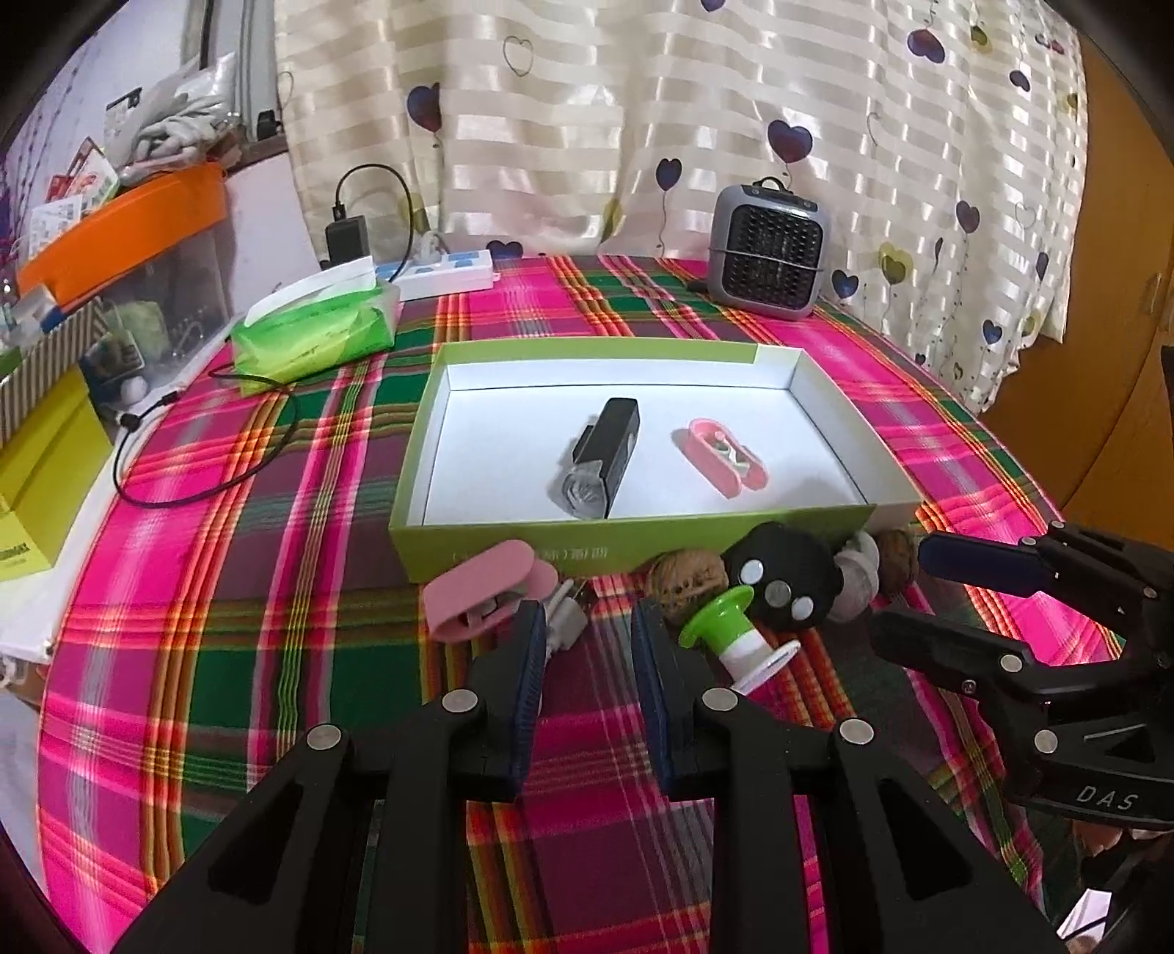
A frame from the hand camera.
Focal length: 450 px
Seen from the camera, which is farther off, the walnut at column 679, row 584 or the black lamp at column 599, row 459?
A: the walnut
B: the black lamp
B
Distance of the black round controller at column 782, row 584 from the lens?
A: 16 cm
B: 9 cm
A
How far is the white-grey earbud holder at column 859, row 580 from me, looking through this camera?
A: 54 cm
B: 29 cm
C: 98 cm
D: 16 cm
D
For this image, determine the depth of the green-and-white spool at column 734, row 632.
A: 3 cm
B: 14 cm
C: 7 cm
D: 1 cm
B
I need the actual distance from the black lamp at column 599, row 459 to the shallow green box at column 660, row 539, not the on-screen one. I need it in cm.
5 cm
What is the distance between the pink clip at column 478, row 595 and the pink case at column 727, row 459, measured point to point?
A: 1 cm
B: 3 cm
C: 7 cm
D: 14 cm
D
